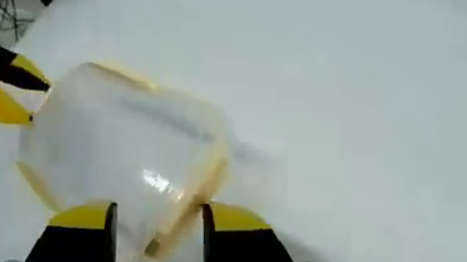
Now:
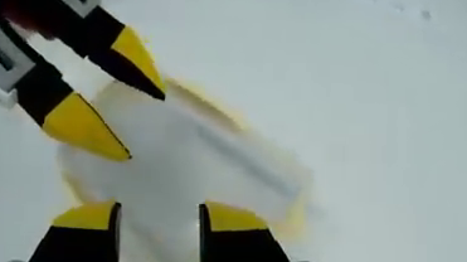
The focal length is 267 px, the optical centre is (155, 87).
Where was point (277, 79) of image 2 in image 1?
[219, 45]
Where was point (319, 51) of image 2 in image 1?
[256, 10]
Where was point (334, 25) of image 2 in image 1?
out of view
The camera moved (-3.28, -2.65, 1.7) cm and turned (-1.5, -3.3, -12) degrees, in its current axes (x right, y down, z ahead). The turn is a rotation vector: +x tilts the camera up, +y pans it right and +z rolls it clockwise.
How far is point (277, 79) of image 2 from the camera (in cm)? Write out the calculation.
In image 1: (219, 45)
Lens distortion: too large to triangulate
Estimated depth ≈ 24.9 cm
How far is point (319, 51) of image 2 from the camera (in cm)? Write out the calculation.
In image 1: (256, 10)
Lens distortion: too large to triangulate
Estimated depth ≈ 24.7 cm
